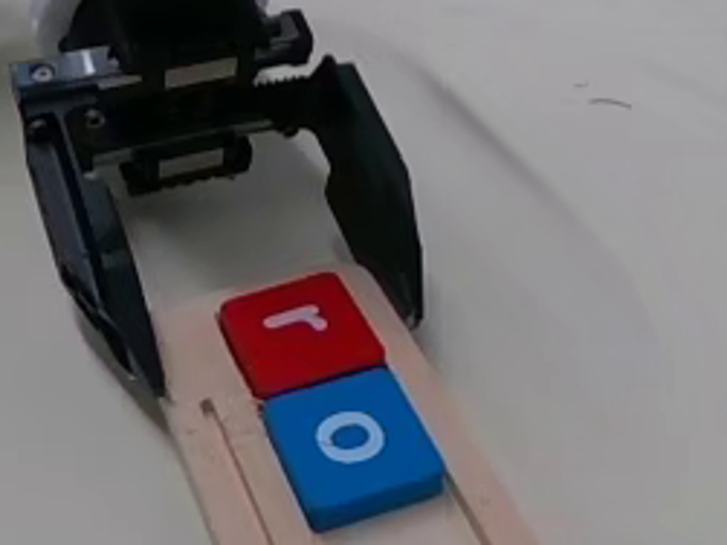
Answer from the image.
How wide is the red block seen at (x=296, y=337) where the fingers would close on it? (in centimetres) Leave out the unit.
3.3

